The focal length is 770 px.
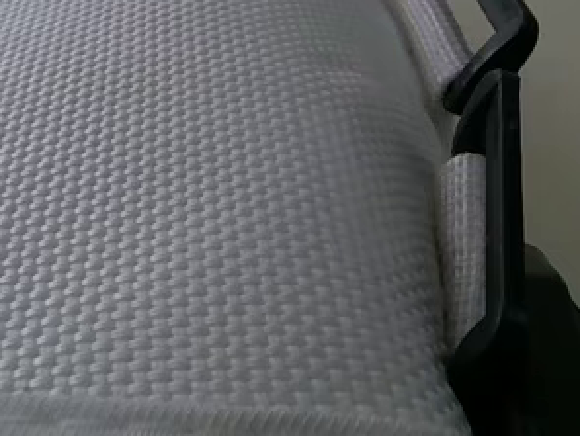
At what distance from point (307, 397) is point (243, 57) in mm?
39

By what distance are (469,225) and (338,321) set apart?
2.1 centimetres

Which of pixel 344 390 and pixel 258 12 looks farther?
pixel 258 12

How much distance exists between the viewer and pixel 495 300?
0.218 feet

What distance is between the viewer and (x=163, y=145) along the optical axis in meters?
0.074

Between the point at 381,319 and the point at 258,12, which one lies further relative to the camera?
the point at 258,12

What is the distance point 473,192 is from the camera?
0.078 meters

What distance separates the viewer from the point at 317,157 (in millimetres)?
73

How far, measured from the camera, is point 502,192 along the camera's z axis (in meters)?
0.074

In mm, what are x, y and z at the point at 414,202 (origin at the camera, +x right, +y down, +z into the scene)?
(13, -2, 76)

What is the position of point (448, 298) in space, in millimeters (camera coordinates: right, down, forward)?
(15, 7, 71)

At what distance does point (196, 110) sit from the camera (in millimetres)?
76

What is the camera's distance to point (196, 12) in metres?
0.087

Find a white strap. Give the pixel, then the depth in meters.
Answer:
(127, 151), 0.074 meters

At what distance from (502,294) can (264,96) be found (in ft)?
0.101

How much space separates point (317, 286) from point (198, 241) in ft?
0.036

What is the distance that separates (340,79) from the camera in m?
0.083
